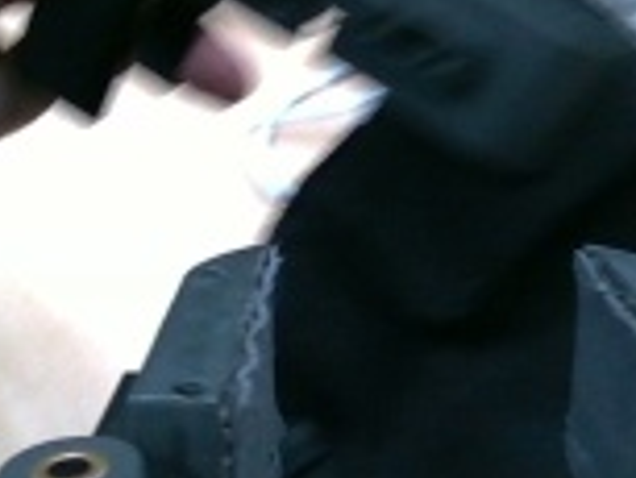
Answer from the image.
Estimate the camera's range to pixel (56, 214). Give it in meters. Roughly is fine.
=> 0.38
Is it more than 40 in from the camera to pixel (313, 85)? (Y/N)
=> N
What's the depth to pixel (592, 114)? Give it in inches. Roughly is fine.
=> 6
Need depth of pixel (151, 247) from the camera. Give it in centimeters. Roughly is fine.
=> 36
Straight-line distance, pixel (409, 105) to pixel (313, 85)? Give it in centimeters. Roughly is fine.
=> 31
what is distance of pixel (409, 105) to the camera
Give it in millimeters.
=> 141
